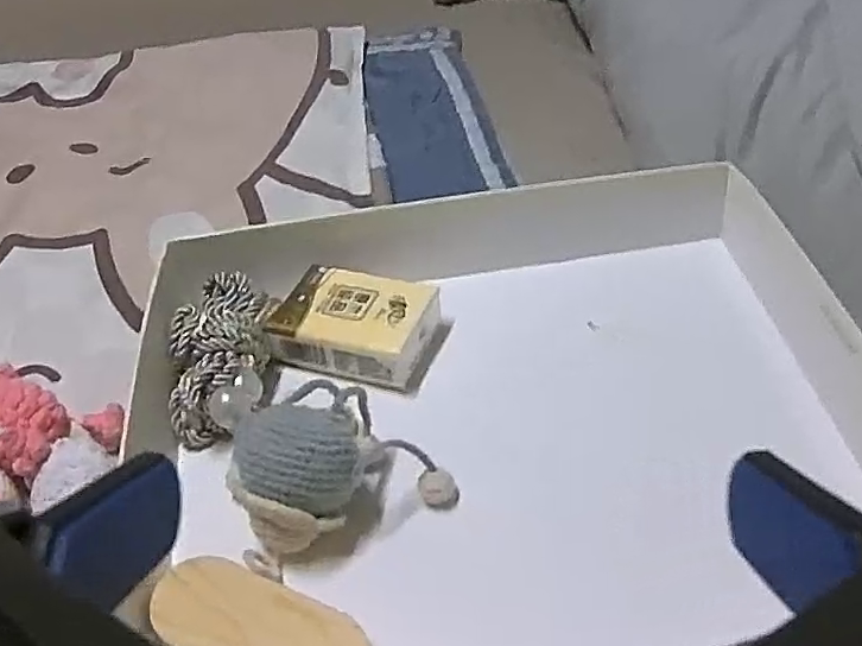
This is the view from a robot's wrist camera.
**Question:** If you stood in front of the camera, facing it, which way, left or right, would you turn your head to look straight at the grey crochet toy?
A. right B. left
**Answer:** A.

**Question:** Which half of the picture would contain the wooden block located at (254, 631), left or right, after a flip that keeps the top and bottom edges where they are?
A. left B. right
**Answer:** B.

